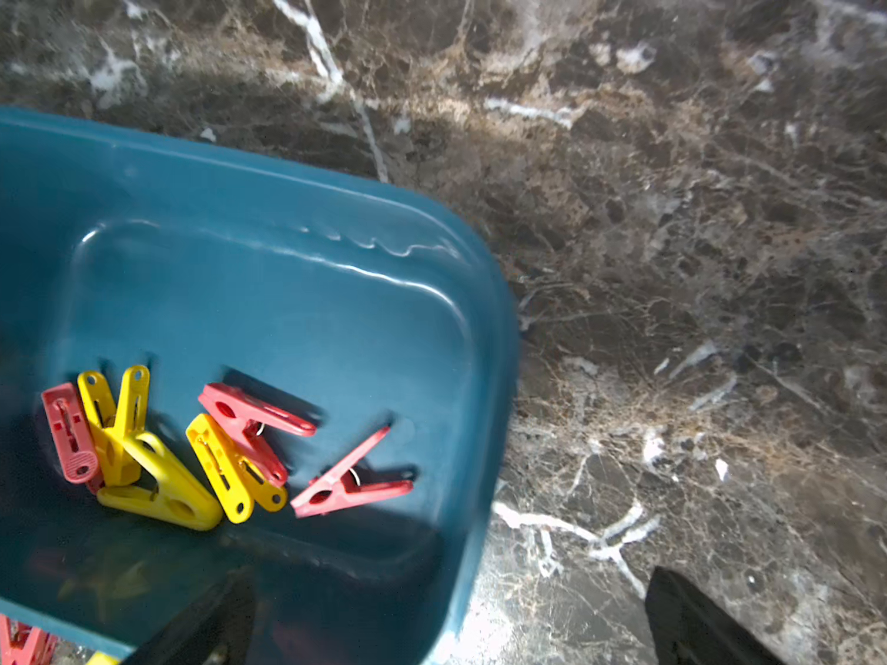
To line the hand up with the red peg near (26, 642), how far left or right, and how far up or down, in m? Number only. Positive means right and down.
(-0.222, +0.128)
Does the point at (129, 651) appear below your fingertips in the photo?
yes
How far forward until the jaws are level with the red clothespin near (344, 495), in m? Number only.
0.075
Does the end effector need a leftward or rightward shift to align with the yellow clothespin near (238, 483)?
left
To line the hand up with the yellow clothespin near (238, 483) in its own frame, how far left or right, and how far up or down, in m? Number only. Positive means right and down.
(-0.096, +0.039)
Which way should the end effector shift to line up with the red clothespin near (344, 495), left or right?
left
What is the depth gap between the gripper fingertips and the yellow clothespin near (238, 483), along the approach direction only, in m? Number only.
0.076
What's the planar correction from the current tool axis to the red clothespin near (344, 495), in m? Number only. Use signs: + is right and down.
(-0.048, +0.045)
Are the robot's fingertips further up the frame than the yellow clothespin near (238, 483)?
no
